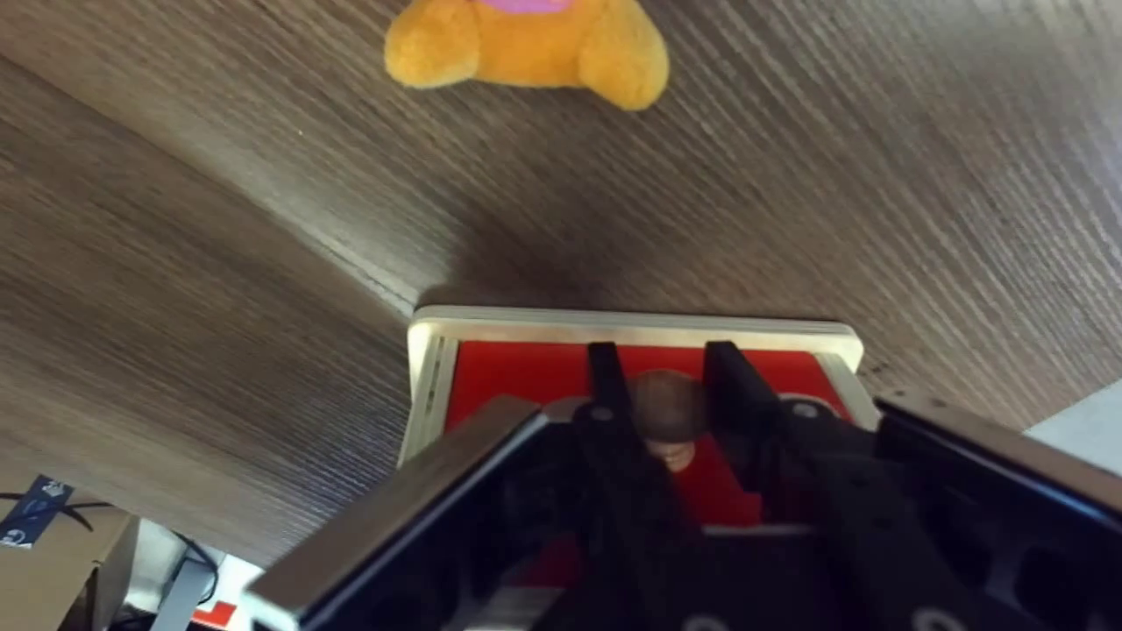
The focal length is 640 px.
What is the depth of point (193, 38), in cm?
16.9
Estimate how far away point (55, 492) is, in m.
1.285
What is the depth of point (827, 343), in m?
0.211
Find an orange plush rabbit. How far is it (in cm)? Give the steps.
Position in the image: (515, 42)
Opposite edges: (386, 55), (666, 55)
Size in pixels = 666 - 386 = 280 px
Physical size: about 6.0 cm
Depth = focal length * physical size / size in pixels = 640 * 6.0 / 280 = 13.7 cm
